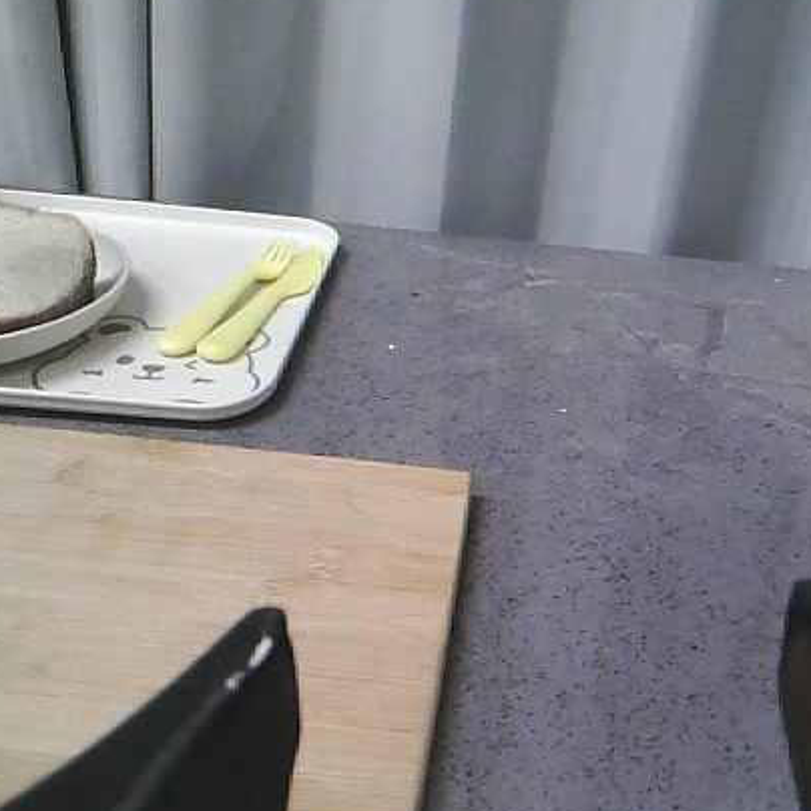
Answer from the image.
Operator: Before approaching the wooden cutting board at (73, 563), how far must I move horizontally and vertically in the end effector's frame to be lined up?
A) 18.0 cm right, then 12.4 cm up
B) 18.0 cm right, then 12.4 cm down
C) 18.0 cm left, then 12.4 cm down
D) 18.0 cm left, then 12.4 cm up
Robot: C)
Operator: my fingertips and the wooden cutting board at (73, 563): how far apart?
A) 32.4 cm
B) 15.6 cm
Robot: A)
